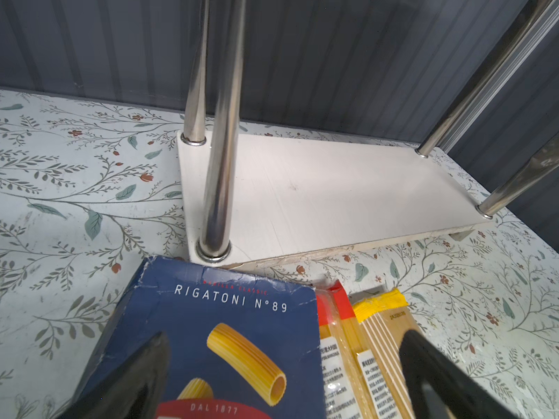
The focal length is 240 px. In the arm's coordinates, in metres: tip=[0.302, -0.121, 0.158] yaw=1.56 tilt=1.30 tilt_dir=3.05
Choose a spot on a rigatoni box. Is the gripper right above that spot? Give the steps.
Rigatoni box: pixel (239, 326)
Going straight down, the gripper lands at: (248, 394)
Offset right in the image ≈ -0.009 m
Offset up in the image ≈ 0.038 m
Image right, in the arm's axes = (cos(yaw), sin(yaw)) = (cos(1.56), sin(1.56)) = (0.011, 1.000)
Image up, in the arm's axes = (-sin(yaw), cos(yaw)) = (-1.000, 0.011)
Move = offset right × image right + offset up × image up = -0.009 × (0.011, 1.000) + 0.038 × (-1.000, 0.011) = (-0.038, -0.009) m
Target = tip + move = (0.302, -0.121) + (-0.038, -0.009) = (0.264, -0.130) m
Distance to move = √((-0.038)² + (-0.009)²) = 0.039 m
Lined up (within 0.02 m)? 0.039 ≥ 0.02, so no
